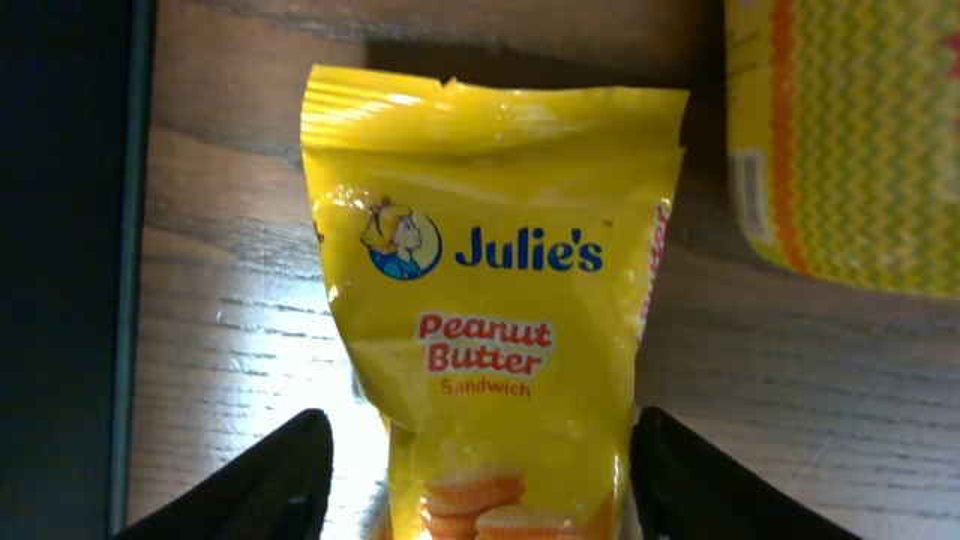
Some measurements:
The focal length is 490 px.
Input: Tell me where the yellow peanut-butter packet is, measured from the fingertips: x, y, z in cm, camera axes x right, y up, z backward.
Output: (0.3, 4.7, 1.7)
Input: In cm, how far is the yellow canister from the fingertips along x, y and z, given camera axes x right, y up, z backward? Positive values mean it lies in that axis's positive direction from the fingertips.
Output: (3.9, 5.6, 4.4)
